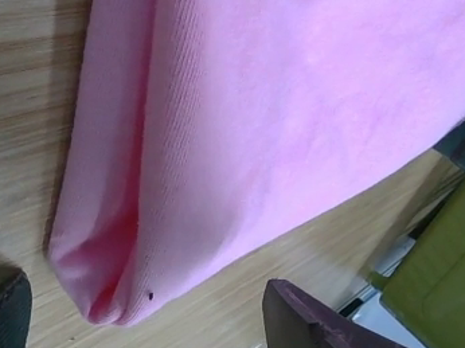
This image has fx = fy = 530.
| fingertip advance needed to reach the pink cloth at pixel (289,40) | 0.027 m. |
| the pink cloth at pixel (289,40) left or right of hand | Right. |
